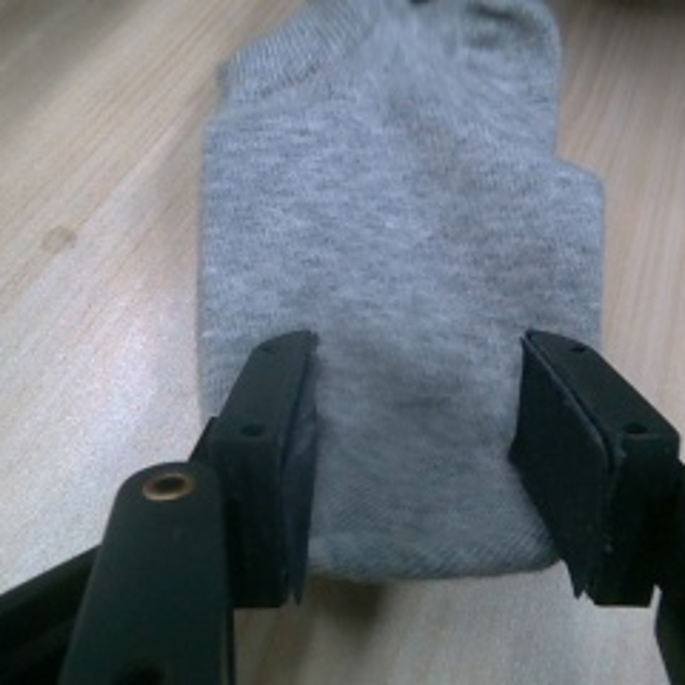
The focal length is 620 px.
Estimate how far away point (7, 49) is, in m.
0.138
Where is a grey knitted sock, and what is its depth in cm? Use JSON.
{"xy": [403, 221], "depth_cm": 10.1}
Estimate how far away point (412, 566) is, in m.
0.085
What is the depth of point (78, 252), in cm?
12.1
